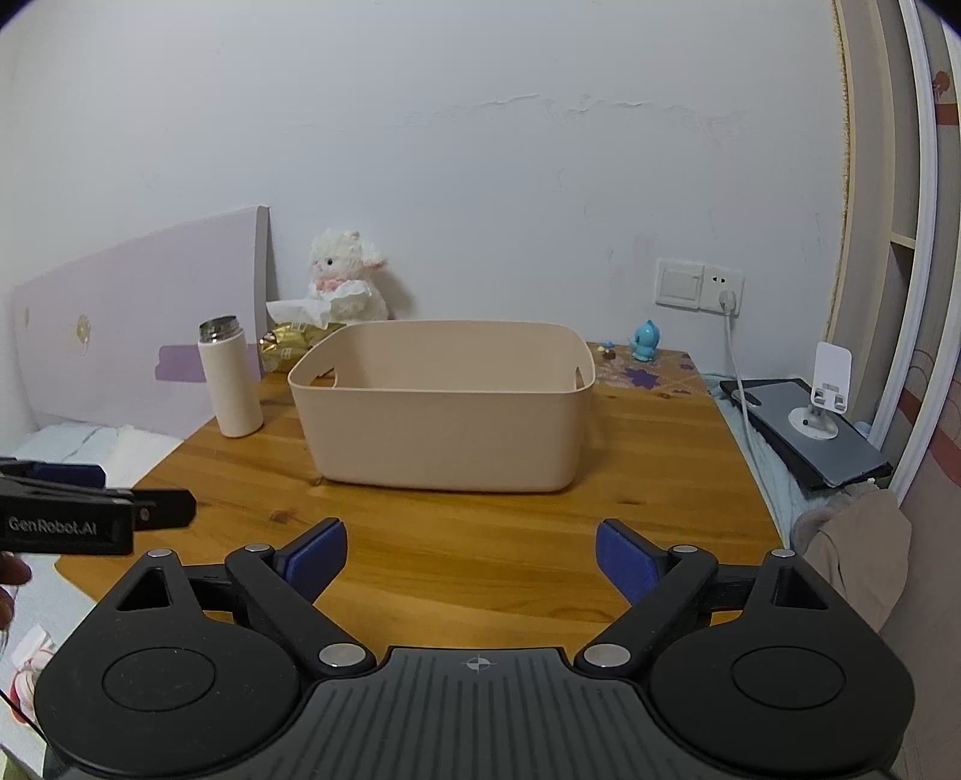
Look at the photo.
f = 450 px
The distance from the camera to the beige plastic bin is 0.375 m.
The beige plastic bin measures 0.267 m across.
The blue figurine sits 0.722 m from the camera.
The distance separating the beige plastic bin at column 438, row 404 and the blue figurine at column 645, row 339 is roughly 0.488 m.
